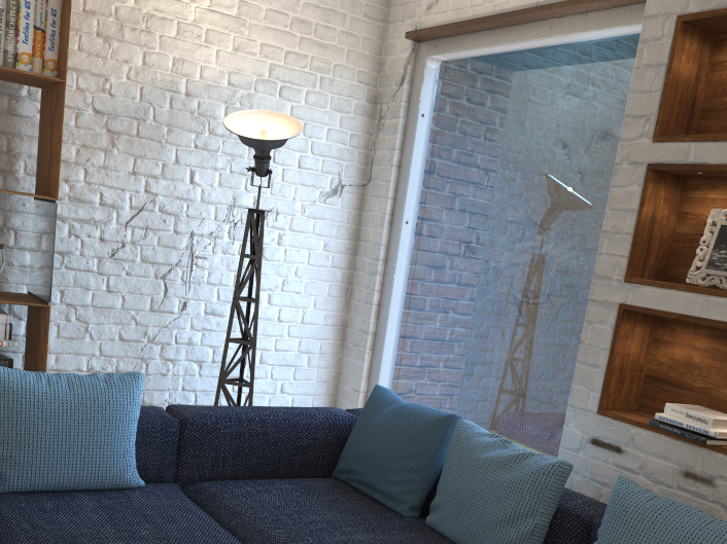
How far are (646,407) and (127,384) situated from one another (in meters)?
1.75

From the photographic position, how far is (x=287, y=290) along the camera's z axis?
4.50 metres

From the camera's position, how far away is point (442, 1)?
4.28 meters

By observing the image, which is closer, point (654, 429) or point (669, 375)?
point (654, 429)

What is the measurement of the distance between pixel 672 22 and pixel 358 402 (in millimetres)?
2335

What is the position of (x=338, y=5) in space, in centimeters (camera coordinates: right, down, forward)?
(-12, -122, 450)

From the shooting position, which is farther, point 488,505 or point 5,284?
point 5,284

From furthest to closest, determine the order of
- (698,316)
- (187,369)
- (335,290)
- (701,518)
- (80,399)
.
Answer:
(335,290), (187,369), (80,399), (698,316), (701,518)

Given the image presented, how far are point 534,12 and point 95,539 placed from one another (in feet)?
8.37

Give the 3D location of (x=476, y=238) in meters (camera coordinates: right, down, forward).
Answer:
(0.50, -0.14, 4.04)

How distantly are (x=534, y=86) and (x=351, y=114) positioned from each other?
1.07 m

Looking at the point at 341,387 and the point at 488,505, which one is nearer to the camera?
the point at 488,505

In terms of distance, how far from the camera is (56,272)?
3910mm

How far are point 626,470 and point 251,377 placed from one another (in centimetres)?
177

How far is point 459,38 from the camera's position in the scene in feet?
13.8

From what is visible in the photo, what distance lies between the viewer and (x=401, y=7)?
456 cm

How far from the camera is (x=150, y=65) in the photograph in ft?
13.3

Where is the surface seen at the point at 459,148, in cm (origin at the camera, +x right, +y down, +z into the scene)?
(43, -54, 421)

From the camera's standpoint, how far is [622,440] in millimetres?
2855

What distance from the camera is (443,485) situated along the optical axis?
2948 mm

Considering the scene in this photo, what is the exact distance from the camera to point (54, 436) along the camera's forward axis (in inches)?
110

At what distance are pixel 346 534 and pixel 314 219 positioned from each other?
208 centimetres

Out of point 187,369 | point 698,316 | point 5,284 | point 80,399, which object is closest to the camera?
point 698,316
